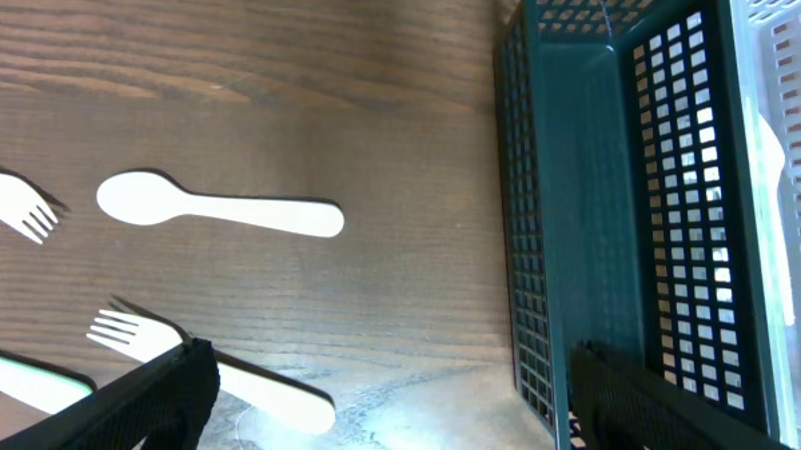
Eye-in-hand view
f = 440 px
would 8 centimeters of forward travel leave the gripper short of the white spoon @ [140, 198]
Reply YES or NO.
YES

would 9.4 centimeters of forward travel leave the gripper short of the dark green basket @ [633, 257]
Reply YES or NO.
YES

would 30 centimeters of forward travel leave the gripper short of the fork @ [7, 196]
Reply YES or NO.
NO

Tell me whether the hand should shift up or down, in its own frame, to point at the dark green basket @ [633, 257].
down

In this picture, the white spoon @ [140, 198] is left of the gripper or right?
left

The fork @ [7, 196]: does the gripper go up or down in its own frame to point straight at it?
down

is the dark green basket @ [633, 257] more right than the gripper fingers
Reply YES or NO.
YES

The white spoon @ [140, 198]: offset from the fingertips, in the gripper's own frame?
left 16.3 centimeters, down 4.6 centimeters, forward 18.7 centimeters

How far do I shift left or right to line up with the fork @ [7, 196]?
left 24.2 centimeters

